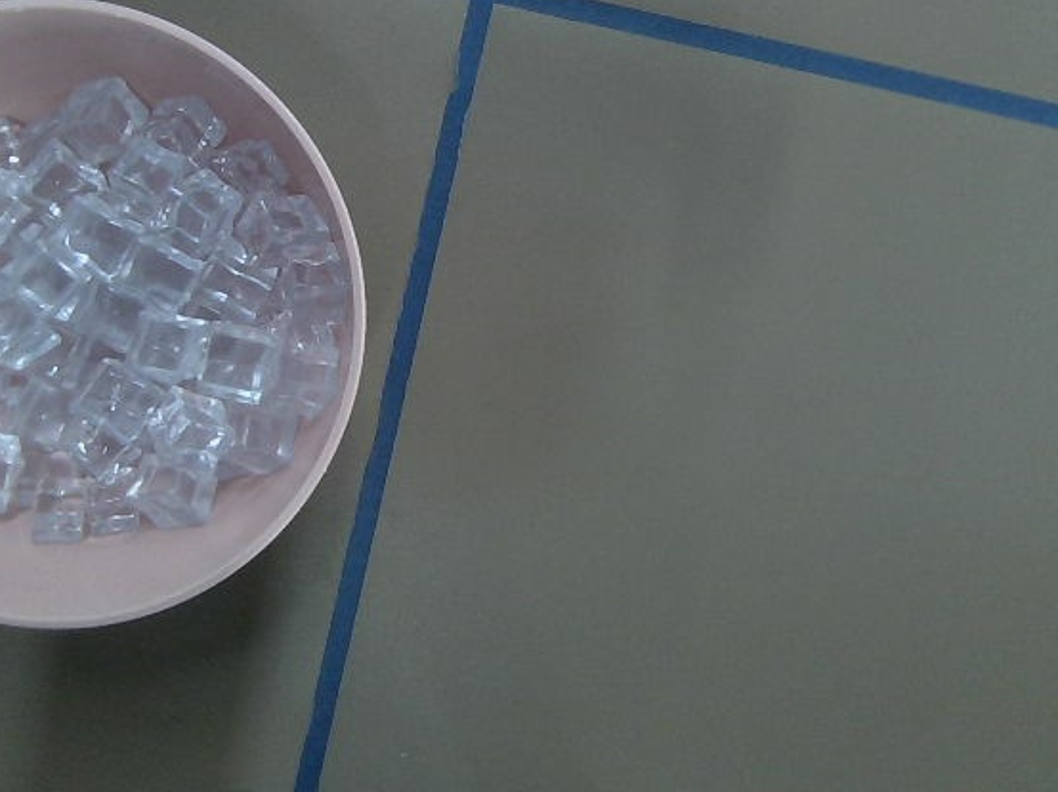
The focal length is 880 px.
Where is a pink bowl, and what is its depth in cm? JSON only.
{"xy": [8, 56], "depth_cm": 30.3}
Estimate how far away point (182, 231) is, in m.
0.325
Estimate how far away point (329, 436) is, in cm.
28.7
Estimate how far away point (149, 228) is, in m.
0.323
